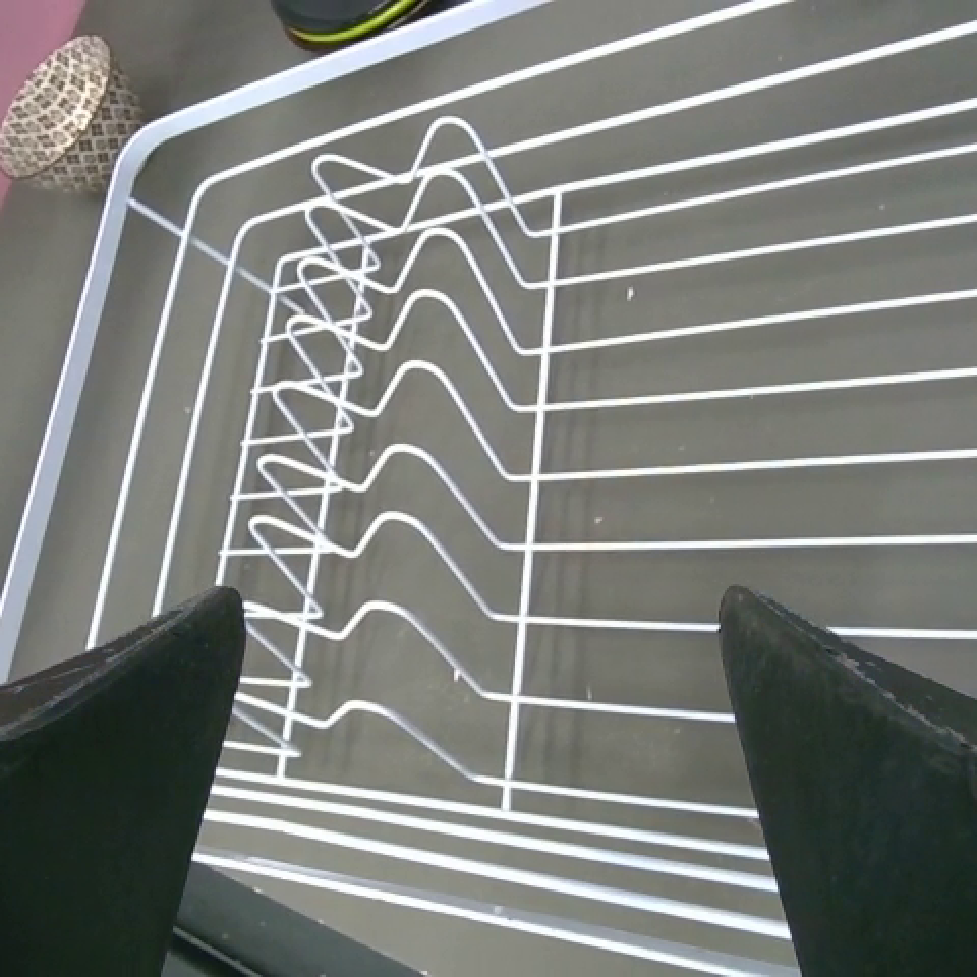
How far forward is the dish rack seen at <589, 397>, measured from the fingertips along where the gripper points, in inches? 7.1 in
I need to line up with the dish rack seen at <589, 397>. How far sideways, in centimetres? 4.3 cm right
